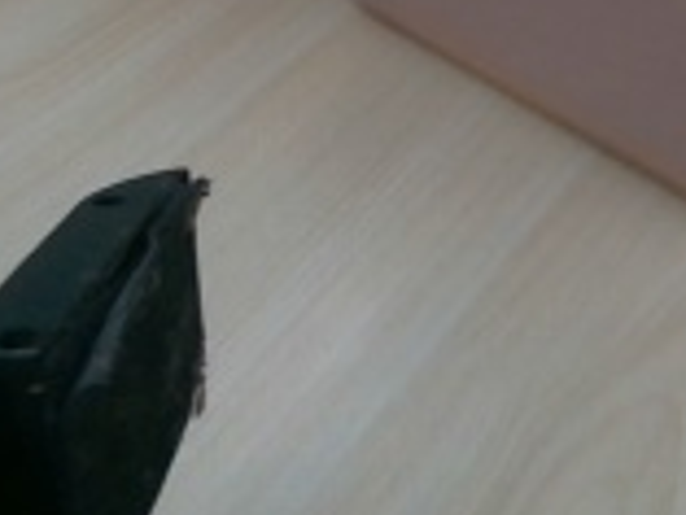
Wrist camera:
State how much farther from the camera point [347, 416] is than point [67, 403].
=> 129 mm
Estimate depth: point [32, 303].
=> 77 mm
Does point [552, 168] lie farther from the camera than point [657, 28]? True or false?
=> True
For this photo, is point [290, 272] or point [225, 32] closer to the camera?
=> Point [290, 272]
